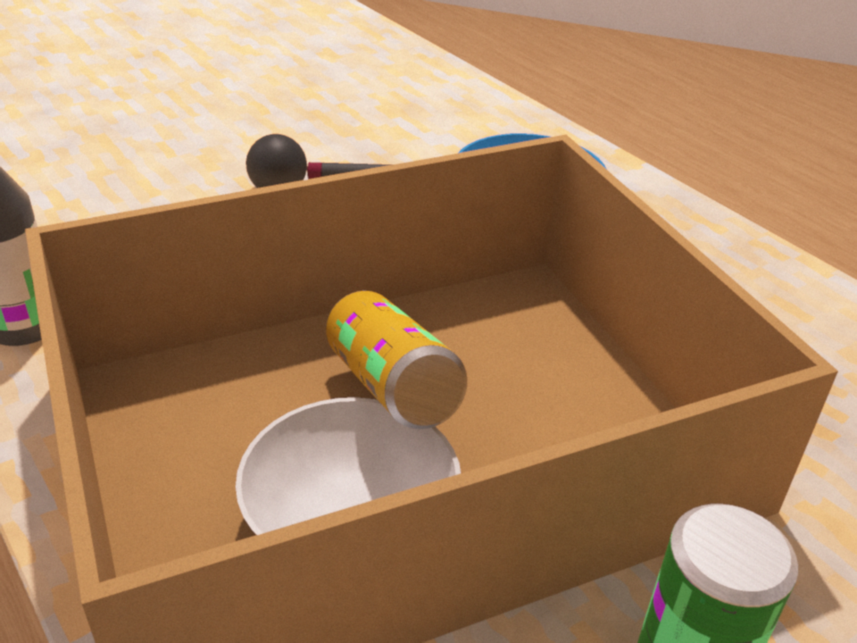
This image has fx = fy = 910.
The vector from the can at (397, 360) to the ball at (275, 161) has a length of 35.4 centimetres.
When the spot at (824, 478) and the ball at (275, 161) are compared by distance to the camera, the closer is the spot at (824, 478).
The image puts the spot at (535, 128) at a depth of 98.8 centimetres.
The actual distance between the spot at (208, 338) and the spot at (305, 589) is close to 30.2 centimetres.
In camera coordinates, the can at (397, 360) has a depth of 53.1 centimetres.
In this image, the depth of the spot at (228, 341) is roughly 68.4 centimetres.
